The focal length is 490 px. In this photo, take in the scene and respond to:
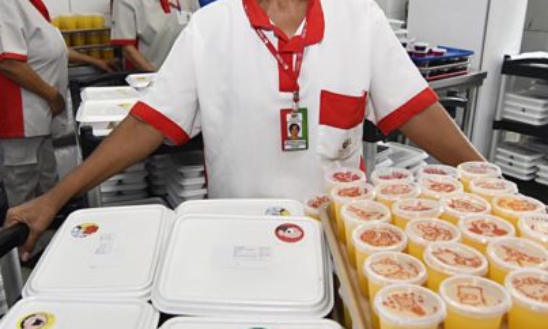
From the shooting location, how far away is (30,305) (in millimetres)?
914

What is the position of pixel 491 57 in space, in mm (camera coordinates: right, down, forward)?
(1643, -812, 3746)

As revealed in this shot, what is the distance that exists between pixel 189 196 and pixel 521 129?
276 cm

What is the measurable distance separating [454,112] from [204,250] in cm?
307

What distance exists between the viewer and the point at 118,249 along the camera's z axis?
3.58ft

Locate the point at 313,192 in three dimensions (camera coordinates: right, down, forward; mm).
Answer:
(122, 87, 1548)

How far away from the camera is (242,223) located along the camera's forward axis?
116 cm

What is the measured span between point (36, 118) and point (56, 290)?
2.20m

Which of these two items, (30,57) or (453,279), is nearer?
(453,279)

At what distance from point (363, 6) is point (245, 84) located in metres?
0.45

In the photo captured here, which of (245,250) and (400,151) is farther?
(400,151)

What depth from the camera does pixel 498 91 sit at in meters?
3.84

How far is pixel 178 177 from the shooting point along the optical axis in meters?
2.24

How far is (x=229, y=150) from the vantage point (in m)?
1.53

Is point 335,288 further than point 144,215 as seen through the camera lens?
No

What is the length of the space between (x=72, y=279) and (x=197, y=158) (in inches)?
52.2

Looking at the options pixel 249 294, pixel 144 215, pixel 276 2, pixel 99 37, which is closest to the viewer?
pixel 249 294

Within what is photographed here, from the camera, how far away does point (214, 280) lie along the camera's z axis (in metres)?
0.98

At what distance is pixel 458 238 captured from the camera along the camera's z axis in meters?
0.94

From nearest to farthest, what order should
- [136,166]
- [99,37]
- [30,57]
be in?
[136,166]
[30,57]
[99,37]

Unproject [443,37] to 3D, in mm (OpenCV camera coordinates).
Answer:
(1372, -1034, 3984)

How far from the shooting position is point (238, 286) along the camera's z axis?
3.15ft

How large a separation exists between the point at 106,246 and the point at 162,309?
26 centimetres
